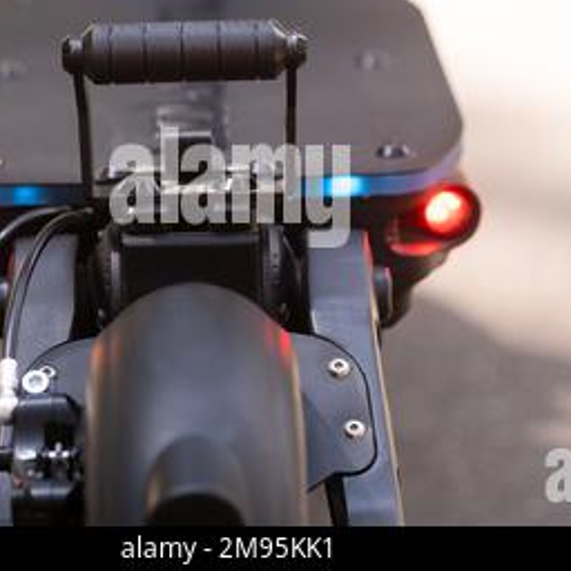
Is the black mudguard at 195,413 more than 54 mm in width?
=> Yes
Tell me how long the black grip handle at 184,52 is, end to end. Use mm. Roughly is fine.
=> 103 mm
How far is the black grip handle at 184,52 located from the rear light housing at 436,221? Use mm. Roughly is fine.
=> 181 mm
